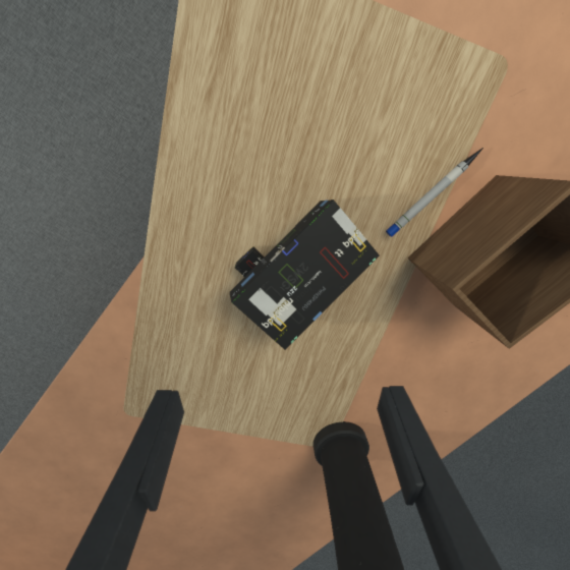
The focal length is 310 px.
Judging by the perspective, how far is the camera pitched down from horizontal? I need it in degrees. 68°
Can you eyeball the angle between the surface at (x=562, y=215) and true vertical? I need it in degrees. 0°
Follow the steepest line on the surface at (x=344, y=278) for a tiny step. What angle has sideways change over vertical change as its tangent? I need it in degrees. 77°
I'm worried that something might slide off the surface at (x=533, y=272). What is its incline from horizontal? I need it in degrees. 90°
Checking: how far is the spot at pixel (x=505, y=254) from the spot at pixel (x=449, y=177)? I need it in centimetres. 13.6 cm
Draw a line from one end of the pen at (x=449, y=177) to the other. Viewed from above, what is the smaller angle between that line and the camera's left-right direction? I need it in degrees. 45°
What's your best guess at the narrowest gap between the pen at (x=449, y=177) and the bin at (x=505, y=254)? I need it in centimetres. 3.5 cm
